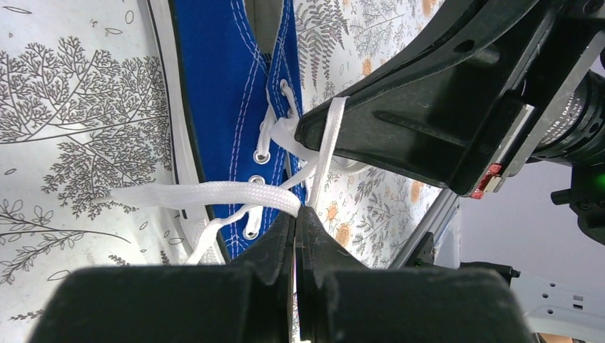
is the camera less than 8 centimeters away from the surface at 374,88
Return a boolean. False
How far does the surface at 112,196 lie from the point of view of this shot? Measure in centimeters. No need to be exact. 16 centimeters
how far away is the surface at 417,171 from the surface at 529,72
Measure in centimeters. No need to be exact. 6 centimeters
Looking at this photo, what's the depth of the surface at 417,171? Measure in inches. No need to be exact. 6 inches
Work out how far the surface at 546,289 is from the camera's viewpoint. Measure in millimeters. 376 millimeters
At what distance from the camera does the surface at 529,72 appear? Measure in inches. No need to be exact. 5 inches
